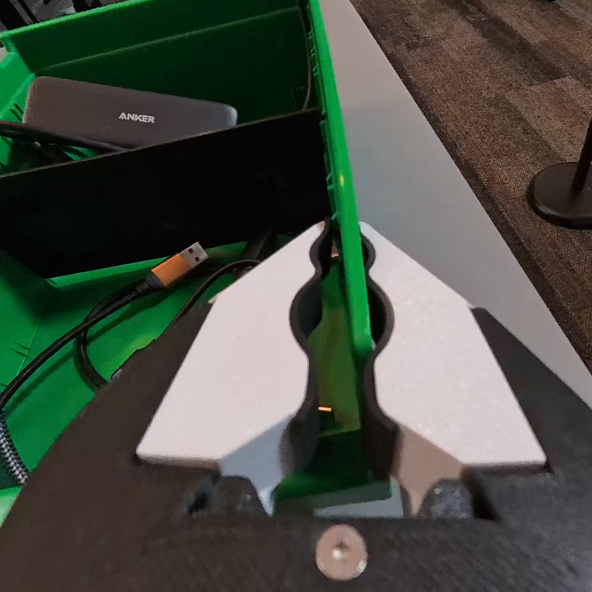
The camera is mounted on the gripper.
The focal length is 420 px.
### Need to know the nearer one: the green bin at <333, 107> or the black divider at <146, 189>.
the green bin

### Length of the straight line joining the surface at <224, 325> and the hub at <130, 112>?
22.2 centimetres

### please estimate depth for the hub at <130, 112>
26.0 centimetres

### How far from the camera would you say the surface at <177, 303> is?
24.7 centimetres

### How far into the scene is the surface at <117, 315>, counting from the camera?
25.5 centimetres

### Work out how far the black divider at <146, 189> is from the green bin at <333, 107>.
11.3 centimetres

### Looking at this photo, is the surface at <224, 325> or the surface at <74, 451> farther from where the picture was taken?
the surface at <224, 325>

